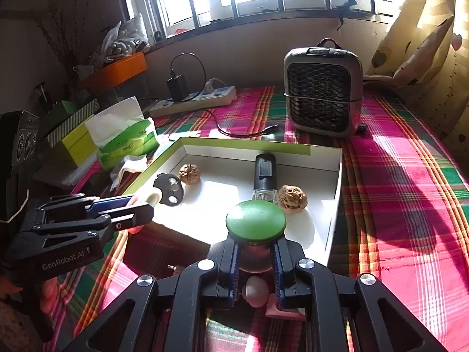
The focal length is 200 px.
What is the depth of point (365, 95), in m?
0.412
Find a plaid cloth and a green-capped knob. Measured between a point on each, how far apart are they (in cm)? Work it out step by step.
Plaid cloth: at (411, 224), depth: about 15.8 cm
Green-capped knob: at (257, 221), depth: about 10.3 cm
Gap across the image: about 16.6 cm
Depth gap = 15.8 - 10.3 = 5.5 cm
Straight-line distance = sqrt(gap across the image^2 + depth gap^2) = sqrt(16.6^2 + 5.5^2) = 17.5 cm
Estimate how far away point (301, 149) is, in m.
0.233
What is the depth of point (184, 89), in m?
0.495
